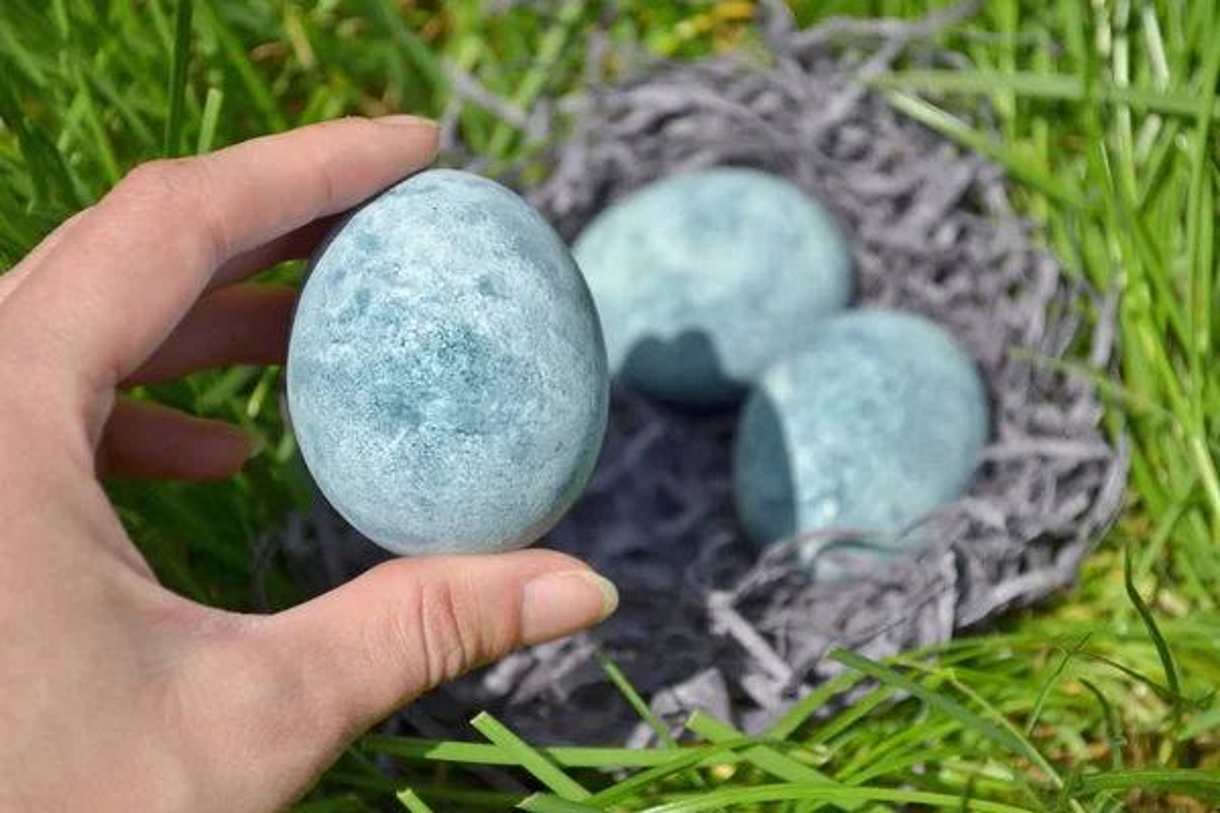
farther target (point (x=397, y=480), point (x=602, y=647)) ... point (x=602, y=647)
the blue marbled egg near (x=446, y=368) distance to camera ... 29.0 centimetres
viewer distance to point (x=131, y=265) ... 28.4 centimetres
viewer distance to point (x=123, y=344) ... 28.2 centimetres
